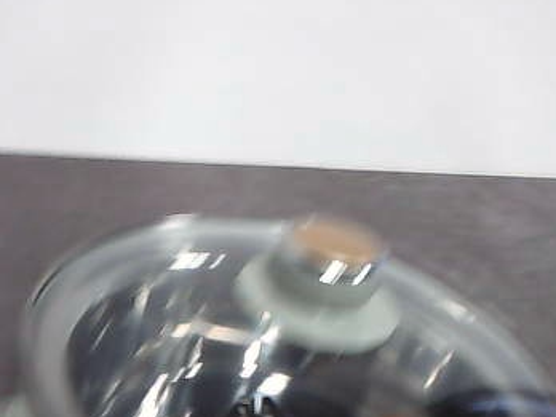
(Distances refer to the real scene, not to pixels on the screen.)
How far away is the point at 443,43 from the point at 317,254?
68.6cm

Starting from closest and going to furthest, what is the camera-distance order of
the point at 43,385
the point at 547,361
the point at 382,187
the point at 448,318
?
the point at 43,385
the point at 448,318
the point at 547,361
the point at 382,187

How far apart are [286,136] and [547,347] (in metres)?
0.393

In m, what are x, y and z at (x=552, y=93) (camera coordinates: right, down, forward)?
(0.367, -0.153, 1.009)

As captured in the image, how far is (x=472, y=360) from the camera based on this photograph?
1.157 ft

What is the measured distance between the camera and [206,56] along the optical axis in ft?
2.636

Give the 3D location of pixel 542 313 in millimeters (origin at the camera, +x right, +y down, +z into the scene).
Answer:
(252, 101, 697)

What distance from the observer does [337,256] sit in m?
0.285

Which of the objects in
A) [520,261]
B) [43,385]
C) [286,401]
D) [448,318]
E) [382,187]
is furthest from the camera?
[382,187]

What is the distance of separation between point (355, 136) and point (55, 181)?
1.259 feet

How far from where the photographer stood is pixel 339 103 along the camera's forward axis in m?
0.892

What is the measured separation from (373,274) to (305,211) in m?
0.503

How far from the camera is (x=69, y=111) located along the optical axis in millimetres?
773

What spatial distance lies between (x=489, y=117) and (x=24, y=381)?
2.760 feet

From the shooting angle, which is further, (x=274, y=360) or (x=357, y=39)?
(x=357, y=39)

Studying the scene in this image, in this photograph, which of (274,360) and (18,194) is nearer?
(274,360)

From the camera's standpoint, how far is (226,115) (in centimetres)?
84.2

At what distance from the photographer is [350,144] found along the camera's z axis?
3.039 ft

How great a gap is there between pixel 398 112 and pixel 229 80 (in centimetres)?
23.3

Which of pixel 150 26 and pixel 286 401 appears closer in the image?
pixel 286 401

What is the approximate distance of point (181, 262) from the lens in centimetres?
36.4

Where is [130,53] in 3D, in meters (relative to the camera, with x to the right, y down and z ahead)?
(-0.154, -0.161, 0.770)

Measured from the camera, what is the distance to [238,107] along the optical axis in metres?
0.844
